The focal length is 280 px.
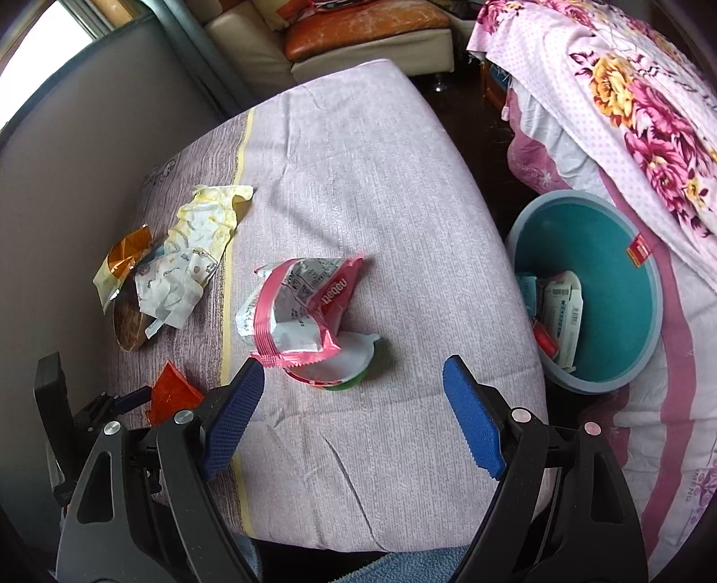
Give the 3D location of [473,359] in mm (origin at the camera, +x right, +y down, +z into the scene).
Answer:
(84, 49, 176)

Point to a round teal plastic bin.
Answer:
(618,287)

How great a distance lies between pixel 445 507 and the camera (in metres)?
0.144

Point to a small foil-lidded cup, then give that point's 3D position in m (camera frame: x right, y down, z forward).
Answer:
(340,362), at (-0.008, 0.044, 0.164)

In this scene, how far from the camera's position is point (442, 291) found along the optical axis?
201mm

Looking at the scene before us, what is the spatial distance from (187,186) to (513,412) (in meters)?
0.479

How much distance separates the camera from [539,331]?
12.60 inches

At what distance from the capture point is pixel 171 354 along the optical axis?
25.9 centimetres

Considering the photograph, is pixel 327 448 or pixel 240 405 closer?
pixel 240 405

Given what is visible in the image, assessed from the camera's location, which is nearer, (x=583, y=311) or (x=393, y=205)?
(x=393, y=205)

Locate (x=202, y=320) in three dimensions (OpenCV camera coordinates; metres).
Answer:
(-0.160, 0.033, 0.260)

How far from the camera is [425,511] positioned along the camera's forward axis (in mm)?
146

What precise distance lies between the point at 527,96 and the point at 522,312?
49.6 centimetres

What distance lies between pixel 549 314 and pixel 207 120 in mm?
1263

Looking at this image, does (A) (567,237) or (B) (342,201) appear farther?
(A) (567,237)

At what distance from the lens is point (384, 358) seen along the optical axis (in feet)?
0.641

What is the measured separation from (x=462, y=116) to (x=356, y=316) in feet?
3.582

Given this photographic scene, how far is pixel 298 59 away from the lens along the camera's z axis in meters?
0.746

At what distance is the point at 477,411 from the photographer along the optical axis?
0.256ft
